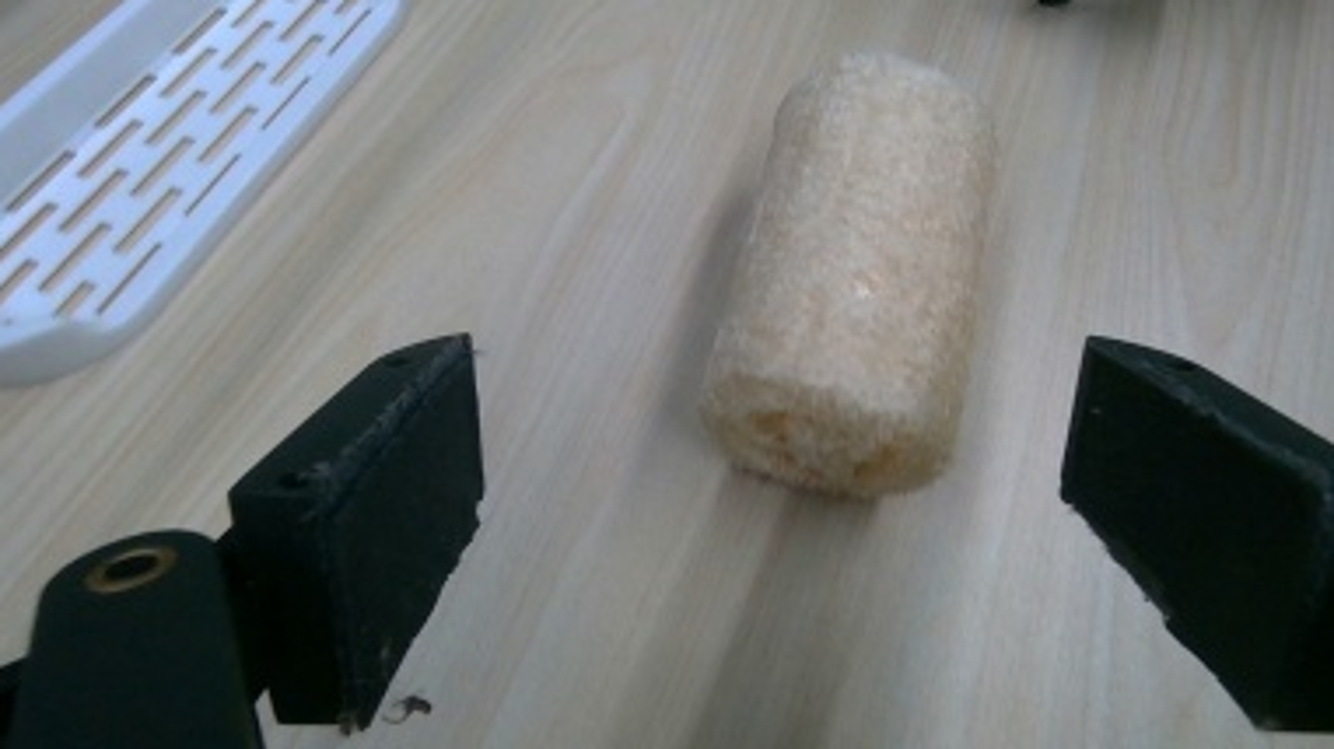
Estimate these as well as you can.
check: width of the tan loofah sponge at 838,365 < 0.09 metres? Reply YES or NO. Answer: YES
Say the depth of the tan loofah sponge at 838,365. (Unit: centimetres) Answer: 12.4 centimetres
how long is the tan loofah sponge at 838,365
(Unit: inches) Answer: 3.4 inches
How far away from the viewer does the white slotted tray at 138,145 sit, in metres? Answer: 0.208 metres
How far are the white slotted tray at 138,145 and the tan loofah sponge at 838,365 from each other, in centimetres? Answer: 20.6 centimetres
